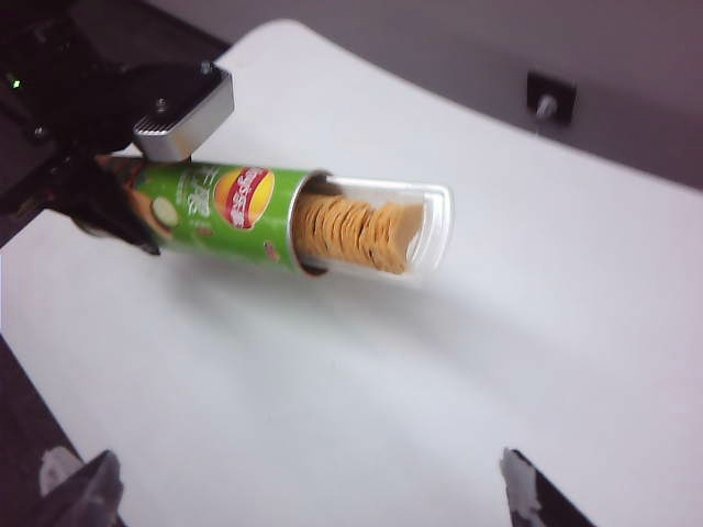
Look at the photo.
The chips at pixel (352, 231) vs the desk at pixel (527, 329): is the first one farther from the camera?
no

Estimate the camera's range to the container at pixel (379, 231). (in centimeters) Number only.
26.6

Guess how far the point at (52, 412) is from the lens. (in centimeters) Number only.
42.1

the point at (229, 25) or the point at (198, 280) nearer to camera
point at (198, 280)

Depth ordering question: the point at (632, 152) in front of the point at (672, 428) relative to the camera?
no

